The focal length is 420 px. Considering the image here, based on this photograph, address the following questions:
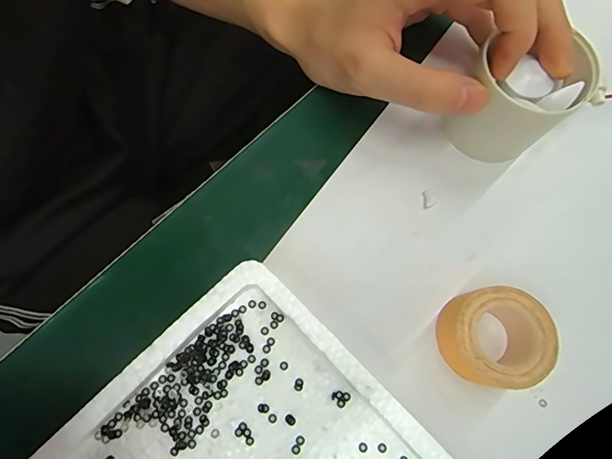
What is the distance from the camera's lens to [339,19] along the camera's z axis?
0.226 m

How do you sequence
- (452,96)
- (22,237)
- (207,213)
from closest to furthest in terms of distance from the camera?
(452,96), (207,213), (22,237)

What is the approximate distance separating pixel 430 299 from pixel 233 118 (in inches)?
10.43

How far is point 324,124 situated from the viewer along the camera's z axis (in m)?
0.251

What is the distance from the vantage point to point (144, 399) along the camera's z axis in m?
0.185

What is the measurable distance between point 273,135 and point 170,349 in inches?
5.22

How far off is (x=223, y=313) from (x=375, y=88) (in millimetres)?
137

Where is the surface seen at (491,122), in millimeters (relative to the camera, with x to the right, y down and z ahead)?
(92, -54, 221)

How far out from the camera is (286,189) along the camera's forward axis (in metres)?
0.239

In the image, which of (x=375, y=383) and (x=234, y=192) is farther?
(x=234, y=192)

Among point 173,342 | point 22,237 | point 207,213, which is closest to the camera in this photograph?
point 173,342

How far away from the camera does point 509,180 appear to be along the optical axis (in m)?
0.257

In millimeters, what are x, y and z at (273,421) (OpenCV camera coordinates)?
(-15, 85, 187)

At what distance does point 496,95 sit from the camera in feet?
0.677

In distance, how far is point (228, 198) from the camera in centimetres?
23.5

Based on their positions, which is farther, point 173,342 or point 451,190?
point 451,190

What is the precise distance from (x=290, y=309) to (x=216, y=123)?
0.266 m

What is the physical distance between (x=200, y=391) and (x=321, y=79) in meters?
0.178

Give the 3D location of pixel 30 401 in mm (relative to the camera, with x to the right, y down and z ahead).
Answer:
(-135, 84, 197)

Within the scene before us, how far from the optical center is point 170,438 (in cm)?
18.3

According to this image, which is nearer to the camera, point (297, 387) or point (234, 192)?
point (297, 387)

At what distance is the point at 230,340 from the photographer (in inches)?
7.67

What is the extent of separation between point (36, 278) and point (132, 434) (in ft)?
0.849
